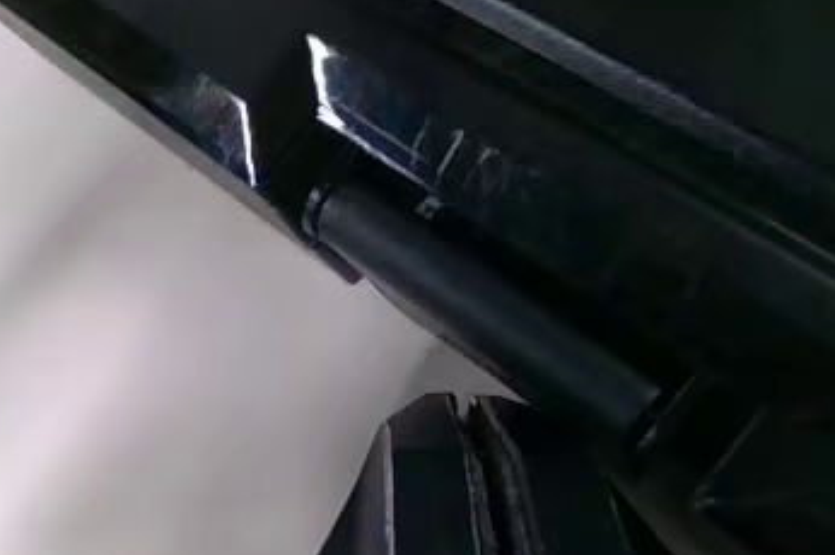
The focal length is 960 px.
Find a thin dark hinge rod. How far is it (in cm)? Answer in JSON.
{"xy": [483, 319], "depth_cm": 7.6}
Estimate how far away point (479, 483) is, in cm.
7.1
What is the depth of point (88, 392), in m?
0.115
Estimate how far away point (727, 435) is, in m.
0.067
